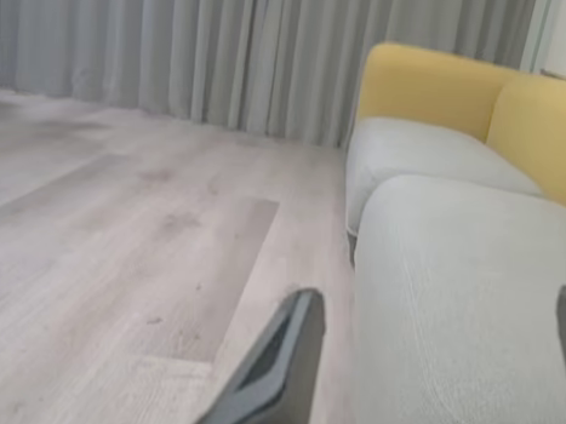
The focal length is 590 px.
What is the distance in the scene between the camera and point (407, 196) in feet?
4.191

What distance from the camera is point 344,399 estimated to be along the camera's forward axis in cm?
111.9

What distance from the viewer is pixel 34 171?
7.475 feet

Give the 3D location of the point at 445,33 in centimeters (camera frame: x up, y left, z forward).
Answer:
(105.1, -93.7, 342.6)

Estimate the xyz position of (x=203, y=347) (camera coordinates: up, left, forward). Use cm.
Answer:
(-27.4, 15.6, 125.3)

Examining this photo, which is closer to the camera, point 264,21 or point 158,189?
point 158,189

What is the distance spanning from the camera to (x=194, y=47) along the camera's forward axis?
3584 millimetres

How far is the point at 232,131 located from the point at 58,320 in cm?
236.8

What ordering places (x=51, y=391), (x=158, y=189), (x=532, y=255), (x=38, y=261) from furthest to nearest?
1. (x=158, y=189)
2. (x=38, y=261)
3. (x=51, y=391)
4. (x=532, y=255)

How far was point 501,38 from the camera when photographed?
340.3 centimetres

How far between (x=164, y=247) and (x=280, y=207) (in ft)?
2.065

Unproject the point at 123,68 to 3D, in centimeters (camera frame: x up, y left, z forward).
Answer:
(78.6, 84.7, 365.1)

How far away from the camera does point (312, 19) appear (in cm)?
348.4

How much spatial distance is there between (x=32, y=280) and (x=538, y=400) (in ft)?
3.999

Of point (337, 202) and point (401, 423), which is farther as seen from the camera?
point (337, 202)

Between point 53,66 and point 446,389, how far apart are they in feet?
11.542

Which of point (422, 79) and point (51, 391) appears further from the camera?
point (422, 79)

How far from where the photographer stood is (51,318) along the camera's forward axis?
1.312 m

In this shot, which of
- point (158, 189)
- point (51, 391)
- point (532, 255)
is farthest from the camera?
point (158, 189)

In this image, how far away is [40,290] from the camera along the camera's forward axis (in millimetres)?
1424

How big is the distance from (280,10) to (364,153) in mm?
1806

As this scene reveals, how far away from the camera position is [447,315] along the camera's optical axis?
2.321 ft

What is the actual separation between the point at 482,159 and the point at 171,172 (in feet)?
4.058
